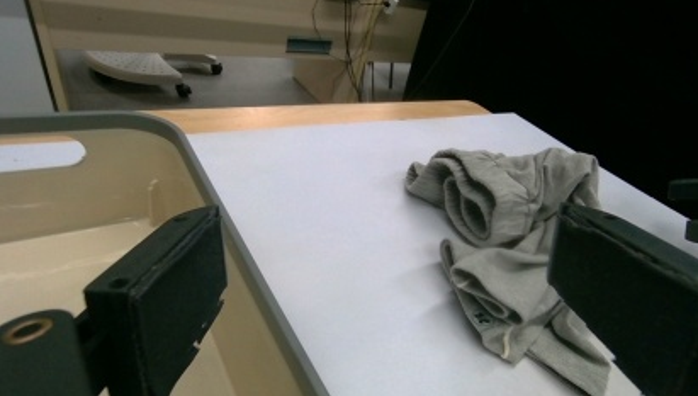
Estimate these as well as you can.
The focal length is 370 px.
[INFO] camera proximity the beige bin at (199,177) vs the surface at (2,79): The beige bin at (199,177).
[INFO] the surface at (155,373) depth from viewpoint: 6.4 cm.
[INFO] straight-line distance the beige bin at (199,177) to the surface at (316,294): 12.2 cm.
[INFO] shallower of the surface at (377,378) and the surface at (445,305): The surface at (377,378).
